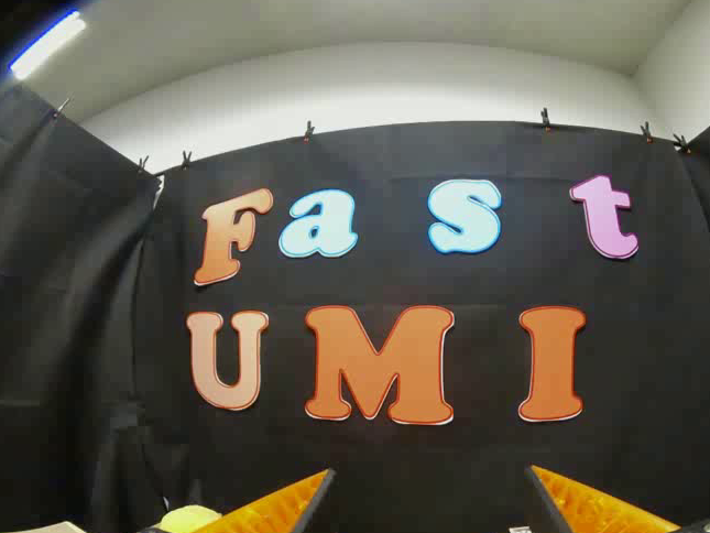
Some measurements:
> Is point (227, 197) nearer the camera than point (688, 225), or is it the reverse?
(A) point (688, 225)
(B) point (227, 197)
A
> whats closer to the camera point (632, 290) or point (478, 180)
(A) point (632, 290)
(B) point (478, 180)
A
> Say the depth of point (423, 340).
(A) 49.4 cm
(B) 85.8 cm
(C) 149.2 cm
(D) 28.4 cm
B
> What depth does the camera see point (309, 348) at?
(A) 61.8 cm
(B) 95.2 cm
B
